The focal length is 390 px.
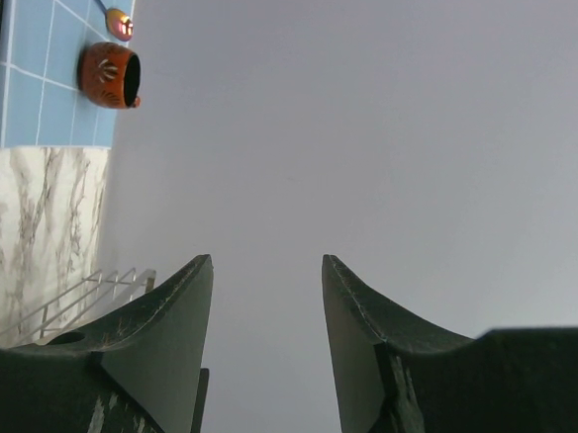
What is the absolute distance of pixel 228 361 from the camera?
0.750m

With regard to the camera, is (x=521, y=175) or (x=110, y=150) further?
(x=521, y=175)

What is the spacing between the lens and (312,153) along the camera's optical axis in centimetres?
69.6

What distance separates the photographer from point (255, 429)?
2.550 feet

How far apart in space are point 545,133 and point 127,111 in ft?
2.462

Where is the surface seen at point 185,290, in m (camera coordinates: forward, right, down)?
(0.107, -0.029, 0.020)

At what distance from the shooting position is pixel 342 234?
2.371ft

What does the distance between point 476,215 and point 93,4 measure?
697 millimetres

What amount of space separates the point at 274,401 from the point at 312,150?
1.626 feet

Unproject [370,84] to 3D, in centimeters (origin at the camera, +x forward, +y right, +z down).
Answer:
(68.0, 14.3, -23.2)

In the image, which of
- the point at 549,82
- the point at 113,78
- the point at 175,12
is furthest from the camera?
the point at 549,82

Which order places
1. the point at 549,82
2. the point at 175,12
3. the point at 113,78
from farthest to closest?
the point at 549,82, the point at 175,12, the point at 113,78

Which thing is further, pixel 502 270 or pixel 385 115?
pixel 502 270

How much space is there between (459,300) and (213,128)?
566 mm

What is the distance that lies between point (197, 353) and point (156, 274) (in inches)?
24.92

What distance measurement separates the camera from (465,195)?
71.9 cm

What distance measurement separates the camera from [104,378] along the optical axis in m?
0.060

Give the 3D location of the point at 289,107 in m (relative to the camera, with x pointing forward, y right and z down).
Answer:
(0.680, 0.001, -0.192)

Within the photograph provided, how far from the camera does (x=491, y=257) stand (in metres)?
0.742

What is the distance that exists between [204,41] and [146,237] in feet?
1.183

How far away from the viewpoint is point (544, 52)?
0.681 m

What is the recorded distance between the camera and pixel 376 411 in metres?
0.069

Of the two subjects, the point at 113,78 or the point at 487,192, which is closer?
the point at 113,78
